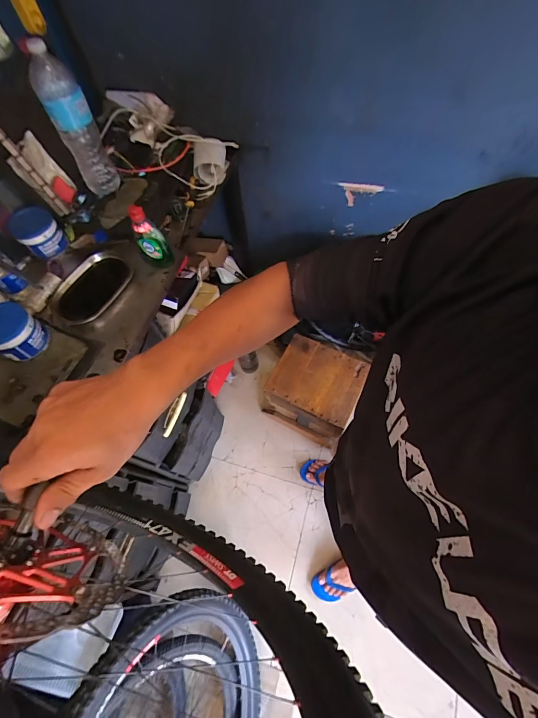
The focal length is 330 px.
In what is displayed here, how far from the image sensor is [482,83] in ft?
2.375

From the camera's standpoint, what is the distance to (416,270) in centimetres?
25.5

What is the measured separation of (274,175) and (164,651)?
4.726 ft

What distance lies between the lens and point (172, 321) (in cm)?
106.0

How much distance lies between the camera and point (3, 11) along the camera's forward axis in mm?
725

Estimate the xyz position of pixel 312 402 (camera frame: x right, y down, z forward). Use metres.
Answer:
(0.152, 0.152, 1.150)

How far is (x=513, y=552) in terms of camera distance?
0.186 m

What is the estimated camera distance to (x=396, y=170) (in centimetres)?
95.3

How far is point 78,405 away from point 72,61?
42.96 inches

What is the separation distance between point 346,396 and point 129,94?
1129mm

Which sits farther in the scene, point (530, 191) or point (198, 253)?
point (198, 253)

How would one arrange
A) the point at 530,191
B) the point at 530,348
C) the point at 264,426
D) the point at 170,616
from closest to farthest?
the point at 530,348 < the point at 530,191 < the point at 170,616 < the point at 264,426

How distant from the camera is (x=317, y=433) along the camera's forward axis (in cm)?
138.9

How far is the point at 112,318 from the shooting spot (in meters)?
0.796

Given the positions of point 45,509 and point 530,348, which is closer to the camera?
point 530,348

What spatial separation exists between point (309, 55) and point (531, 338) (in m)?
0.716

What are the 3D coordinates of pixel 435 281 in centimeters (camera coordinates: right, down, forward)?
(11.9, -5.5, 23.9)

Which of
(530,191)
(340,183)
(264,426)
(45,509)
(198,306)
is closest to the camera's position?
(530,191)

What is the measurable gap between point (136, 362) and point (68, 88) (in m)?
0.758

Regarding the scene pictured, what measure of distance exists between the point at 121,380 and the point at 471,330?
0.926 feet

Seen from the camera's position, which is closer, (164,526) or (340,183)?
(164,526)

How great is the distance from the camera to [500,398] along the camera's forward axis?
7.59 inches

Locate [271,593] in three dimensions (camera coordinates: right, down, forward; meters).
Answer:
(0.003, 0.330, 0.470)
